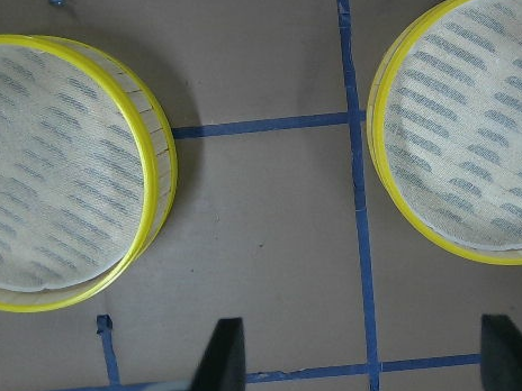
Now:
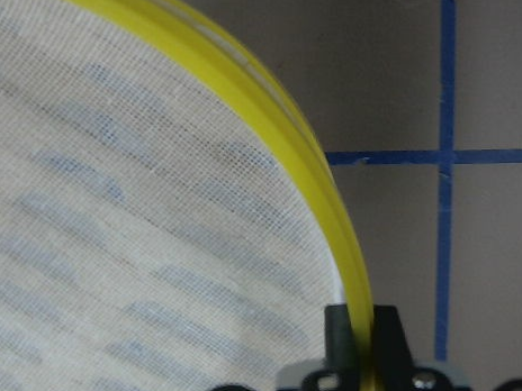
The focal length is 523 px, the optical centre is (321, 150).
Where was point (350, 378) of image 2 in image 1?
on the gripper
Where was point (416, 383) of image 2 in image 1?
on the gripper
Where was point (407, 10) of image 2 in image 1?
out of view
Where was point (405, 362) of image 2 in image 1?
on the gripper
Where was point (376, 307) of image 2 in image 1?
on the gripper
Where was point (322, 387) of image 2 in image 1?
on the gripper
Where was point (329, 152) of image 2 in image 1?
out of view
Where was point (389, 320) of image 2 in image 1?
on the gripper
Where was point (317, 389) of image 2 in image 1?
on the gripper
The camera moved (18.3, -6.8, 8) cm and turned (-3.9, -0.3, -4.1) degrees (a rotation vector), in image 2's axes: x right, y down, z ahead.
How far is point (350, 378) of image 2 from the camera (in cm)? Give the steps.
Same point in image 1: it moves with the camera, so can't triangulate
Depth by eye ≈ 11.6 cm
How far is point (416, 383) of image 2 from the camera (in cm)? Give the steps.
Same point in image 1: it moves with the camera, so can't triangulate
Depth by eye ≈ 11.2 cm
